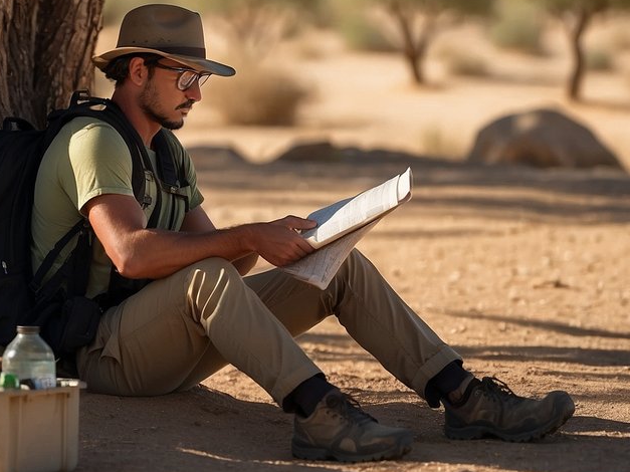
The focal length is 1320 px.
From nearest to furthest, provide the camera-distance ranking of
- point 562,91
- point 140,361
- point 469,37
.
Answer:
1. point 140,361
2. point 562,91
3. point 469,37

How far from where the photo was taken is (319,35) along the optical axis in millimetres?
57688

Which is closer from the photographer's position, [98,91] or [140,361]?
[140,361]

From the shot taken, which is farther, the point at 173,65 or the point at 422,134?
the point at 422,134

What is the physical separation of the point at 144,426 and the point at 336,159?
11291mm

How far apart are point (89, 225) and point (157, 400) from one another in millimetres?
725

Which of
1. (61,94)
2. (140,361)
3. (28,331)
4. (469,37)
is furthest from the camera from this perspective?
(469,37)

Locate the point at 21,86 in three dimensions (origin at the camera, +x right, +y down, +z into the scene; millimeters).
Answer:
(-1307, -665, 5843)

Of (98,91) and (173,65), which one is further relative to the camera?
(98,91)

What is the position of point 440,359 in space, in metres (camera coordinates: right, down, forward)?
(0.45, 0.44, 4.82)

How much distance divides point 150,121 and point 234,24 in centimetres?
4157

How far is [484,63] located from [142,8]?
36.6m

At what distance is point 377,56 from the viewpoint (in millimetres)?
47003

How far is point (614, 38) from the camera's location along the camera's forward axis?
53.9 metres

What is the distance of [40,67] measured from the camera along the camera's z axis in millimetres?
6017

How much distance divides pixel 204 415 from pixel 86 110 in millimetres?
1233

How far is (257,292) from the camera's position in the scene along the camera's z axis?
16.7 ft

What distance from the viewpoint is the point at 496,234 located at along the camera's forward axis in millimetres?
10946

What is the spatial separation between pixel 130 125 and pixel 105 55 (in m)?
0.29

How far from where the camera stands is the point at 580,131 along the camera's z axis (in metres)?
17.8

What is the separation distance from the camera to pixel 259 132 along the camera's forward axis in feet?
77.1

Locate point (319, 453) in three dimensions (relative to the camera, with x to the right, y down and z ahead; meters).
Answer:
(0.01, 0.73, 4.48)

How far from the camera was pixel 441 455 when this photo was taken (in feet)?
15.1
